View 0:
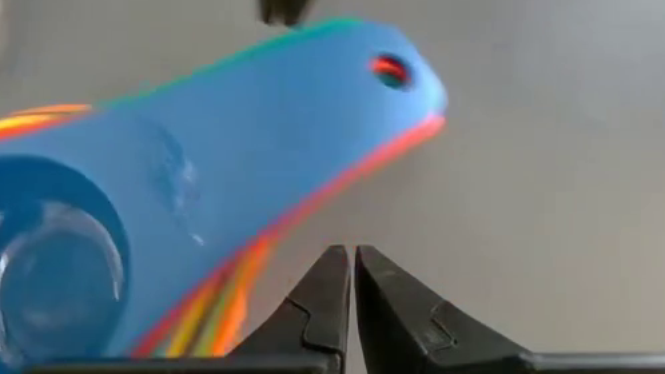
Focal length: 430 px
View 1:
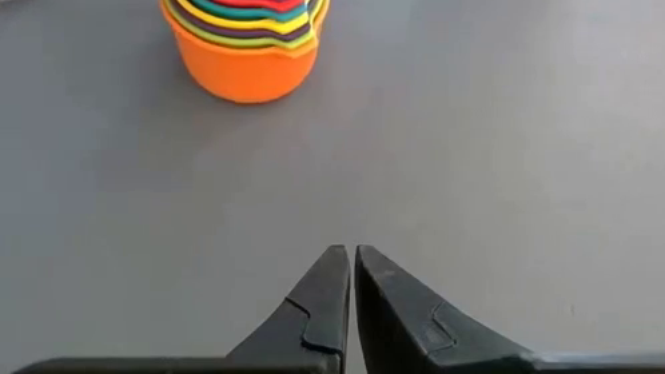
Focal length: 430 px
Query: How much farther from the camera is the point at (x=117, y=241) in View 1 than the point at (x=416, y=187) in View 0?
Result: 5.4cm
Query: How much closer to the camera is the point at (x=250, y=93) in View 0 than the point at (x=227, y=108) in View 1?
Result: 16.1cm
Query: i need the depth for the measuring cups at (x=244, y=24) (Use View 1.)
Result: About 20.2cm
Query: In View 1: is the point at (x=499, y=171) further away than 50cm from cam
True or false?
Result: False
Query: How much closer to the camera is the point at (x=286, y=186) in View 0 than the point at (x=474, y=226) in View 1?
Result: 15.1cm
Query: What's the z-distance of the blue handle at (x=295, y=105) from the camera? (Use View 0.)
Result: About 9.1cm
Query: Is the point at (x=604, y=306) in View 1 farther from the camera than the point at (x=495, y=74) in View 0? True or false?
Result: True
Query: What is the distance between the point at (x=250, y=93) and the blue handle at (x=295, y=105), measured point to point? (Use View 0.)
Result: About 1.0cm
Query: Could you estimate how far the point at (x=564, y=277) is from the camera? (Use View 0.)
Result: About 15.1cm
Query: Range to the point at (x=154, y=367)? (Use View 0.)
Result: About 3.5cm
